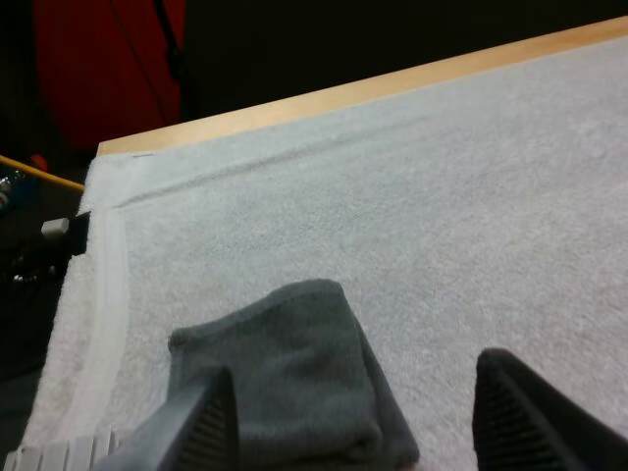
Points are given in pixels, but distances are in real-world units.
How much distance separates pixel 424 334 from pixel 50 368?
307 mm

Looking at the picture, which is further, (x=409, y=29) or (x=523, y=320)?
(x=409, y=29)

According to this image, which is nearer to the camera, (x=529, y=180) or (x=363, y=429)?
(x=363, y=429)

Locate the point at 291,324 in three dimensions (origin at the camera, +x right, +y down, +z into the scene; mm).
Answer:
(-26, 57, 433)

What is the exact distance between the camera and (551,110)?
62.0cm

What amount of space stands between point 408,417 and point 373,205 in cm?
23.4

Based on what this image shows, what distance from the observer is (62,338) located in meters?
0.52

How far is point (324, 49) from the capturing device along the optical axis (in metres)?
1.14

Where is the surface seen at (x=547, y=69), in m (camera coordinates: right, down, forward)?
(0.246, -0.199, 0.675)

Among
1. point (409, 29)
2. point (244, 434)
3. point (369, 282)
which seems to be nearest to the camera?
point (244, 434)

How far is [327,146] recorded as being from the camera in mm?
650

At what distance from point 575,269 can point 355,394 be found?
213 millimetres

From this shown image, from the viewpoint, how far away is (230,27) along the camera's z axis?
1092 millimetres

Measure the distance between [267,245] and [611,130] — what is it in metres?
0.35

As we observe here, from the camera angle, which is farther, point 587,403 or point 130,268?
point 130,268

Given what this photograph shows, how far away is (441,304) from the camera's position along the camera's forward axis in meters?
0.47

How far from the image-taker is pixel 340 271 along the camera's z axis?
0.52m

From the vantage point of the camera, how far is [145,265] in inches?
22.76

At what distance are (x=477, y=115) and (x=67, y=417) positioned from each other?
483 mm

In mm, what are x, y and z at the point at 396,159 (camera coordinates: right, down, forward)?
(73, -91, 627)

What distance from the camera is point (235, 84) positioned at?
1.17 metres

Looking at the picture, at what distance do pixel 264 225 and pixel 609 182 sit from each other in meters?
0.32

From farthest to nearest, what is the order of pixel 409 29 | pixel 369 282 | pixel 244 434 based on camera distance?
pixel 409 29, pixel 369 282, pixel 244 434
